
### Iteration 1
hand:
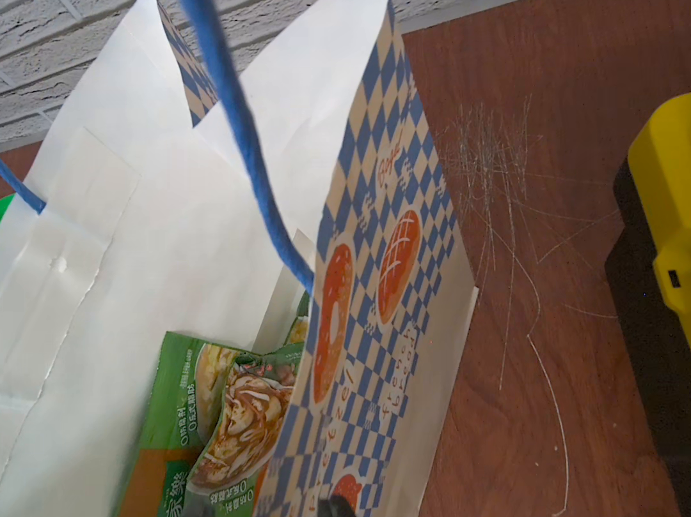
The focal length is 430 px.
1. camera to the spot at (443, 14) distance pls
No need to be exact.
The spot at (443, 14) sits about 19 inches away.

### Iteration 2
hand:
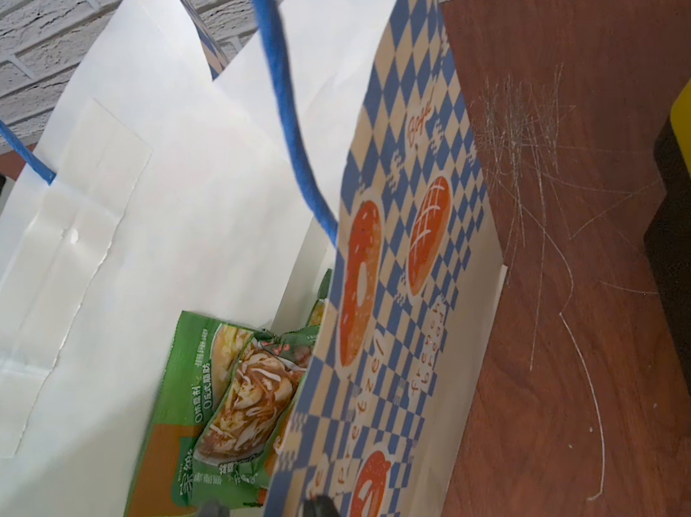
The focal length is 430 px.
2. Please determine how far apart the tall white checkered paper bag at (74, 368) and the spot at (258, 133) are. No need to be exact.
6 inches or so.
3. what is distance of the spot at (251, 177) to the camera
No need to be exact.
Somewhere near 10 inches.
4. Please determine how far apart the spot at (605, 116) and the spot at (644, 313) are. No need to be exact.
It comes to 6 inches.
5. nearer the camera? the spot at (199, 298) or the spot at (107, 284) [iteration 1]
The spot at (107, 284) is closer to the camera.
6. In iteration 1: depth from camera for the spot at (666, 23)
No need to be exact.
Estimated at 17 inches.
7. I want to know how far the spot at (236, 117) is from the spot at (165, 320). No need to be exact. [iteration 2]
It's about 4 inches.
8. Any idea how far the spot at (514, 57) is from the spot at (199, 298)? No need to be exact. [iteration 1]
14 inches
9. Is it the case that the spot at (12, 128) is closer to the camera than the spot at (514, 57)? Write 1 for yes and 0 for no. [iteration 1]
0
